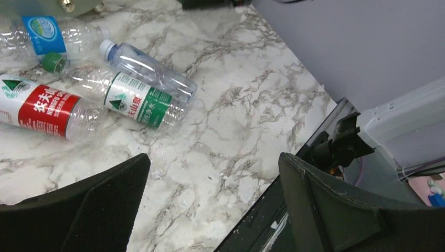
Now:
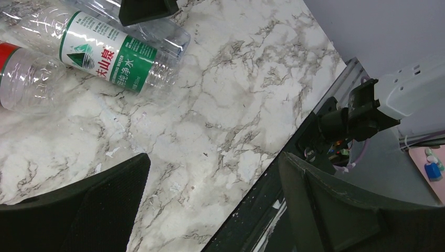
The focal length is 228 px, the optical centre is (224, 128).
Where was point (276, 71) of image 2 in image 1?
[271, 110]
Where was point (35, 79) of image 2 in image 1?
[90, 117]
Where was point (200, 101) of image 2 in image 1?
[205, 135]
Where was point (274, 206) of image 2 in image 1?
[271, 226]
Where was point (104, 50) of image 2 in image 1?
[134, 97]
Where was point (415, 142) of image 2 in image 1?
[412, 172]
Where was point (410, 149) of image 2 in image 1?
[409, 179]
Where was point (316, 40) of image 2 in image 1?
[306, 84]
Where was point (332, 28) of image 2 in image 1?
[322, 74]
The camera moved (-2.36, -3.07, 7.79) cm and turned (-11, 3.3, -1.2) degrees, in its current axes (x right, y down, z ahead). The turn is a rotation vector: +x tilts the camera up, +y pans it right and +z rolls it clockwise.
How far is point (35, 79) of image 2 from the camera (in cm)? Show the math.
Same point in image 1: (90, 117)
Lens distortion: small
Corrected for the turn = (90, 117) rotated by (11, -3.3, 1.2) degrees = (68, 68)
Disparity in x = 68 - 35 = 33 px
Pixels from centre = 68 - 224 = -156 px
Depth = (focal length * move right - pixels from centre * move ahead) / disparity = (228 * (-2.36) - (-156) * 7.79) / 33 = (-538.08 - (-1215.24)) / 33 = 677.16 / 33 = 20.5 cm
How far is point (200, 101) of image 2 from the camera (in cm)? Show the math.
Same point in image 1: (205, 135)
Lens distortion: small
Corrected for the turn = (205, 135) rotated by (11, -3.3, 1.2) degrees = (192, 90)
Disparity in y = 90 - 101 = -11 px
Pixels from centre = 90 - 128 = -38 px
Depth = (focal length * move down - pixels from centre * move ahead) / disparity = (228 * (-3.07) - (-38) * 7.79) / (-11) = (-699.96 - (-296.02)) / (-11) = -403.94 / (-11) = 36.7 cm
